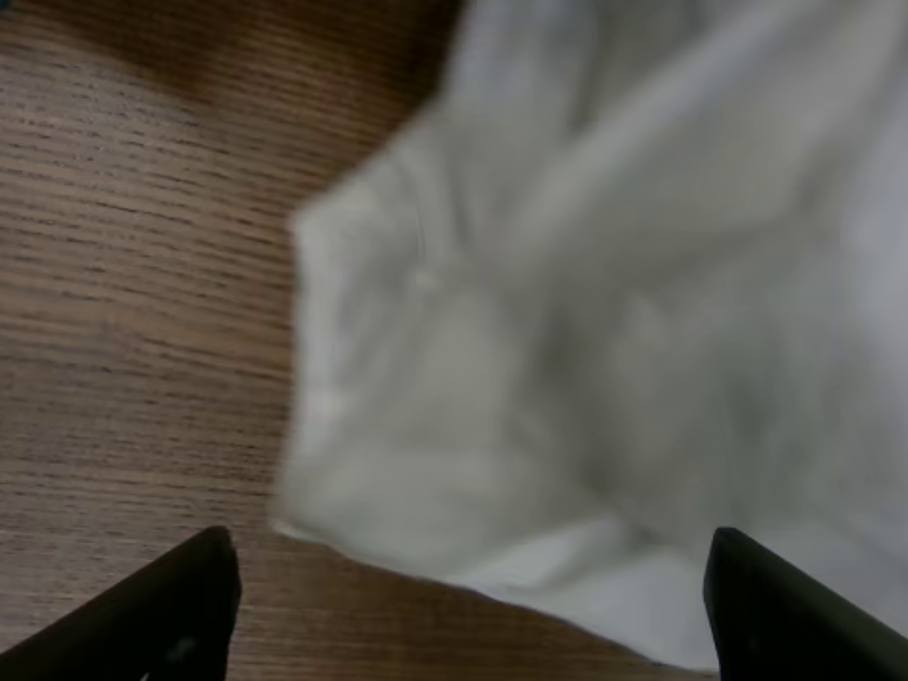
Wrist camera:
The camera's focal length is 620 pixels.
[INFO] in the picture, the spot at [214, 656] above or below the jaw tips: Below.
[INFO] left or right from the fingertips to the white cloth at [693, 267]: Right.
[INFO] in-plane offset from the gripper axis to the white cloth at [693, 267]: Right by 53mm, up by 23mm.
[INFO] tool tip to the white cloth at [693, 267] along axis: 72mm.
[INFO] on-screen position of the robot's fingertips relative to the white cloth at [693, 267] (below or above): Below.
